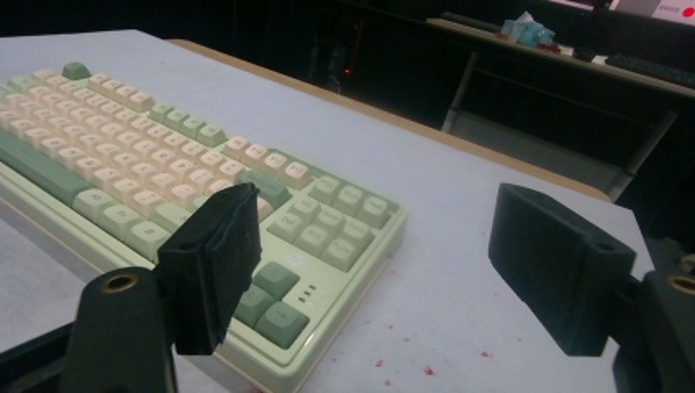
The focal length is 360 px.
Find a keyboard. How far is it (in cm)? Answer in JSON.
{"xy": [117, 161], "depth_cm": 24.0}
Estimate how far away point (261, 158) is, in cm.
26.7
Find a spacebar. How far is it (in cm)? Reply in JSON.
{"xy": [51, 176], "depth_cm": 21.7}
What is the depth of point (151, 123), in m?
0.282
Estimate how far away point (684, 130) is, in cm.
127.2
